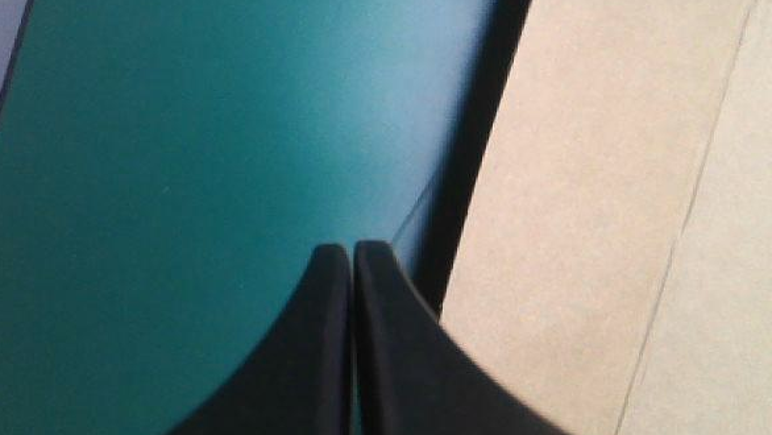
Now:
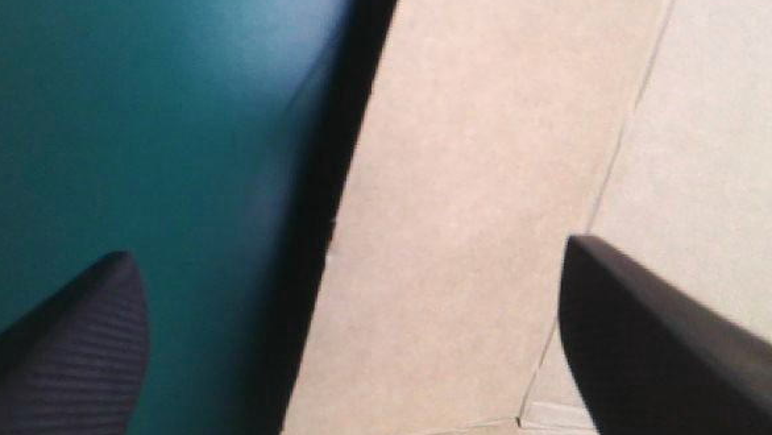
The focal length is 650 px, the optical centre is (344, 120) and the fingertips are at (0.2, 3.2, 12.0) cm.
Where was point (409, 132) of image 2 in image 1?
[496, 243]
